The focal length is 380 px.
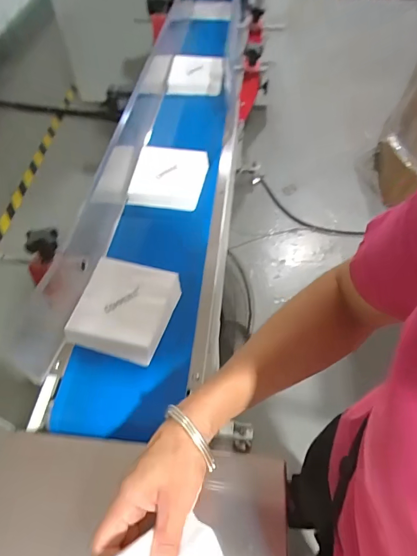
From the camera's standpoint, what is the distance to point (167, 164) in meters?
0.672

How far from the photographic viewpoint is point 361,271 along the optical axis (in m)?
0.289

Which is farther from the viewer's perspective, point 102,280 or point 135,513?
point 102,280

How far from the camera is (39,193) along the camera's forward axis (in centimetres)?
187.5

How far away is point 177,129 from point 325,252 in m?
0.941

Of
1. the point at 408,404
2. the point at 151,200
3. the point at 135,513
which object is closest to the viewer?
the point at 408,404

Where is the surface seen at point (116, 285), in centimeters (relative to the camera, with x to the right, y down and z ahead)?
(-12.7, 1.1, 52.0)

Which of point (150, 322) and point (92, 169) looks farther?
point (92, 169)

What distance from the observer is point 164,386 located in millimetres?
464

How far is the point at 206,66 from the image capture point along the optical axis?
0.909 metres

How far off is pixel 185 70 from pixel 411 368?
36.07 inches

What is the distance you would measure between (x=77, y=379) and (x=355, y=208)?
182.6cm

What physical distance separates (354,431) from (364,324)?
0.417 feet

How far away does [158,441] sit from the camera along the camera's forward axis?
1.062 feet

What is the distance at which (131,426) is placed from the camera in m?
0.442

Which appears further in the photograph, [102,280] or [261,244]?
[261,244]

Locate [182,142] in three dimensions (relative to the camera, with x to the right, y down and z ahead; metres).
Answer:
(-0.068, -0.353, 0.989)

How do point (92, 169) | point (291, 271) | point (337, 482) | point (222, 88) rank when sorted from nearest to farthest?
point (337, 482)
point (222, 88)
point (291, 271)
point (92, 169)

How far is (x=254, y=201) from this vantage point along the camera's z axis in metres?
1.865

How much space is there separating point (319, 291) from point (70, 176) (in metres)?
1.919

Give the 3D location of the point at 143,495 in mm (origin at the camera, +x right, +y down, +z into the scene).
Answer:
(-51, 171, 298)

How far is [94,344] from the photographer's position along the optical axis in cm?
48.6

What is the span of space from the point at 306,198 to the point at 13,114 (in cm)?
186.9
